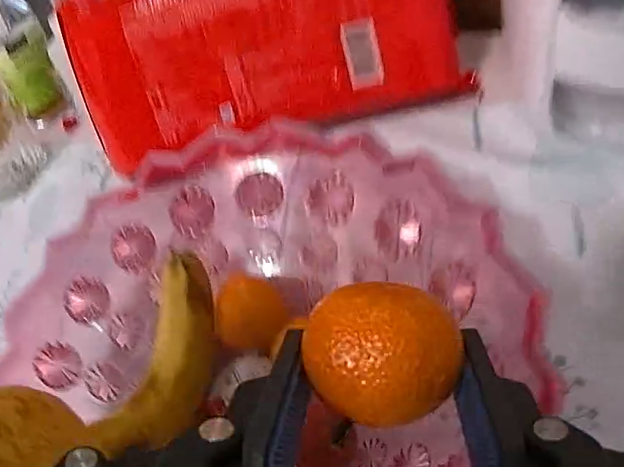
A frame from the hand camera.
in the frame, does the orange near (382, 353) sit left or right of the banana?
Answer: Right.
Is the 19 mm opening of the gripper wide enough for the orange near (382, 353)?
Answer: Nope.
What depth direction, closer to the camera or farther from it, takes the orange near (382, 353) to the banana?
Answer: Farther.
